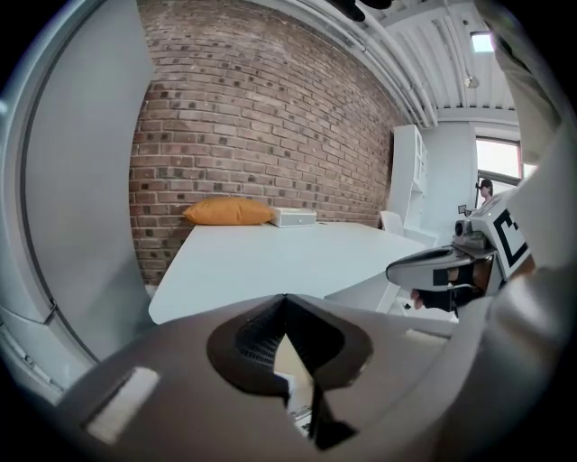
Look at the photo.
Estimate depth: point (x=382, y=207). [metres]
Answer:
1.498 m
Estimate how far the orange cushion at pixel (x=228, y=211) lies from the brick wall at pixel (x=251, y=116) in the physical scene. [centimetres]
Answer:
54.1 cm
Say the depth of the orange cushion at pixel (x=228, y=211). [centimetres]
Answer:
53.3 cm
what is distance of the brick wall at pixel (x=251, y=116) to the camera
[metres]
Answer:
0.597 m
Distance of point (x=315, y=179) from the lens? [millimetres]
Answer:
901 mm
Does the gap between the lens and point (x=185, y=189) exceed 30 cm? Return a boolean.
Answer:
true
